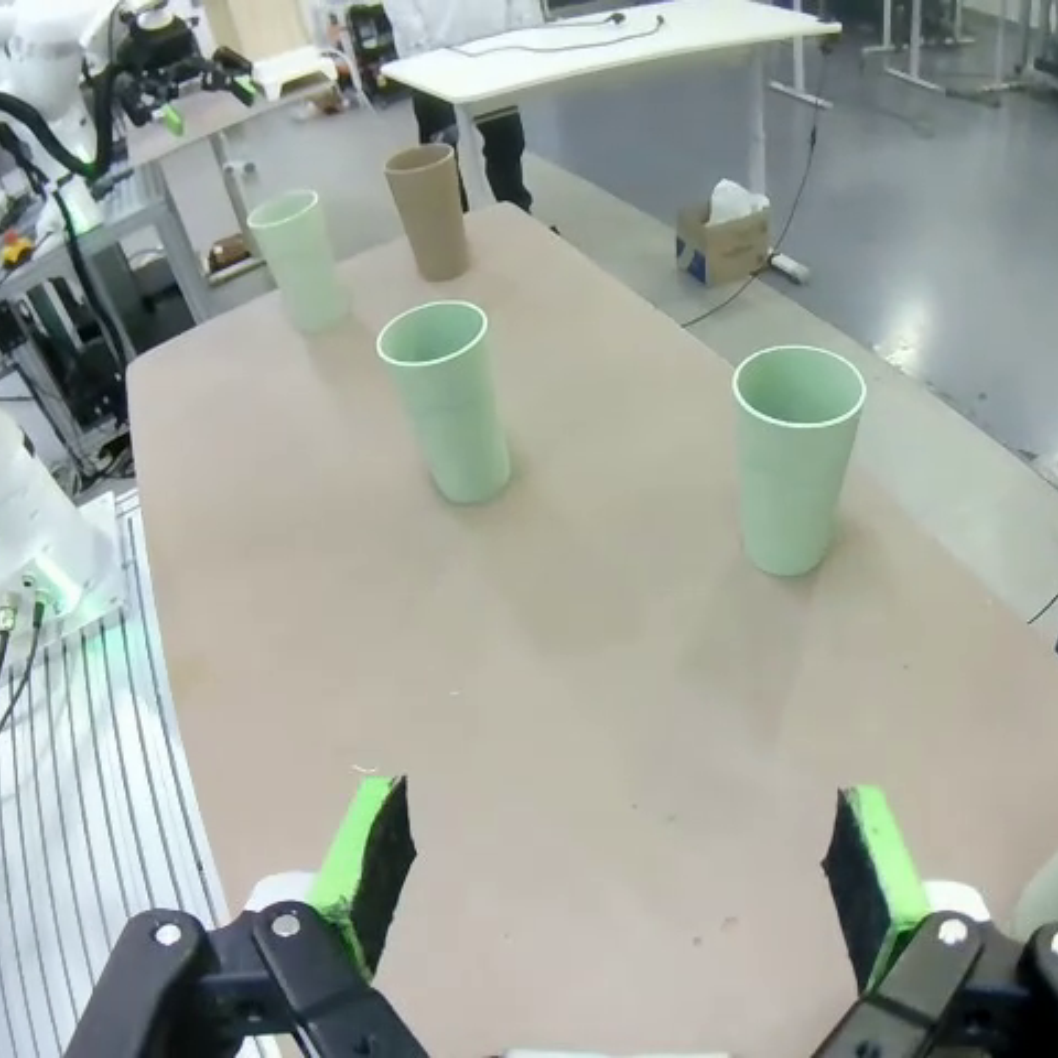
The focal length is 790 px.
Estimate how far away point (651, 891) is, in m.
0.45
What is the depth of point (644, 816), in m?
0.49
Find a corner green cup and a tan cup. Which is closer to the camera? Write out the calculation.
Corner green cup: at (419, 336), depth ≈ 63.0 cm
Tan cup: at (424, 181), depth ≈ 85.4 cm
Compare the depths: 63.0 < 85.4
Closer to the camera: corner green cup
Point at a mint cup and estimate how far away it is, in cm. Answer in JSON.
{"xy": [287, 225], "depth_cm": 80.7}
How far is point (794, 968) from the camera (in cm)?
40.8
